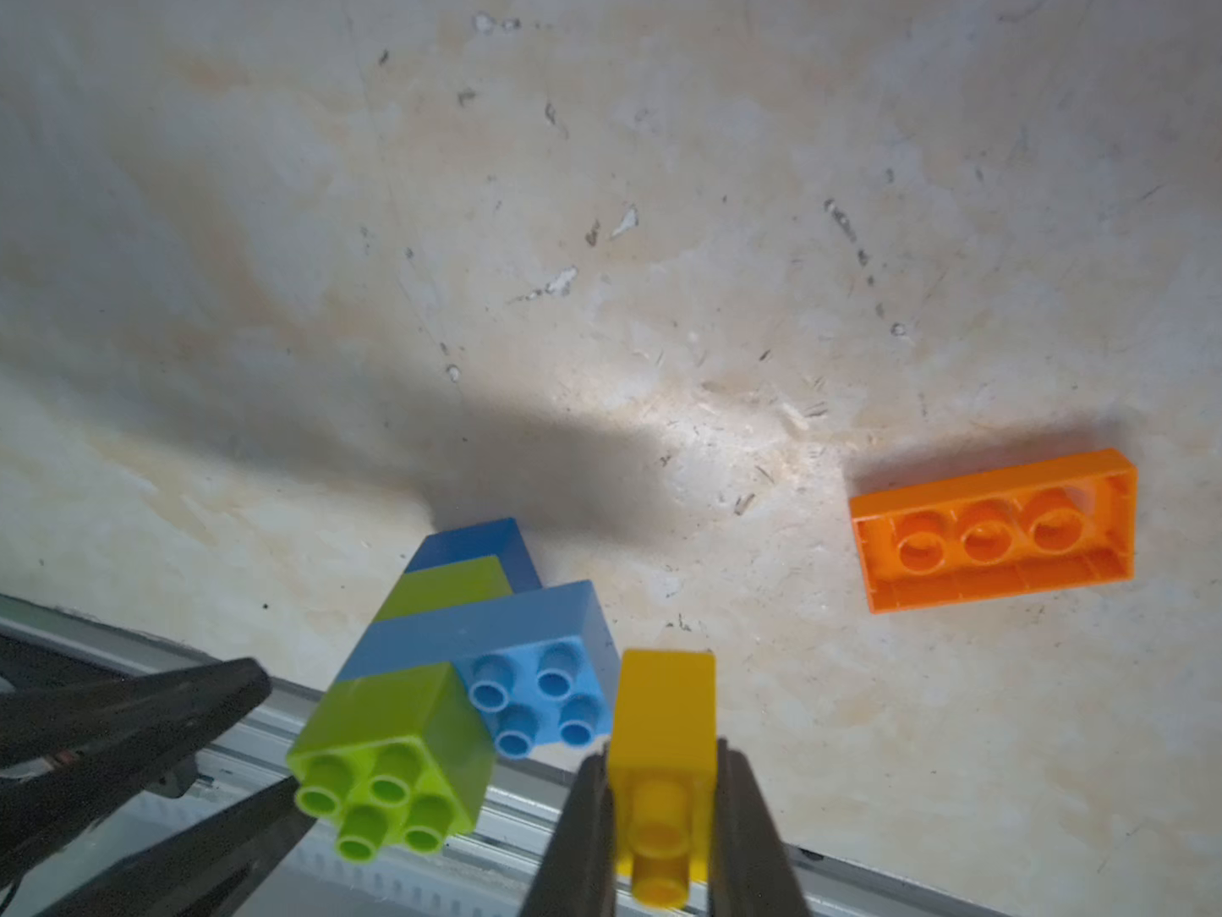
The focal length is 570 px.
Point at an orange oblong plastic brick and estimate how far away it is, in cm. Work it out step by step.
Position in the image: (1014, 530)
Endpoints: (989, 471), (1010, 595)
Apparent size = √((1010 - 989)² + (595 - 471)²) = 126 px
Actual size ≈ 3.3 cm
Depth = focal length · actual size / apparent size = 570 · 3.3 / 126 = 14.9 cm
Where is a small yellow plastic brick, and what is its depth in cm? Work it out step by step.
Position in the image: (665, 724)
Endpoints: (609, 778), (715, 778)
Apparent size = 715 - 609 = 106 px
Actual size ≈ 1.5 cm
Depth = focal length · actual size / apparent size = 570 · 1.5 / 106 = 8.1 cm
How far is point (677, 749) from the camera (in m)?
0.080
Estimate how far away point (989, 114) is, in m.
0.117
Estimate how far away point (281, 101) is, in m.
0.139
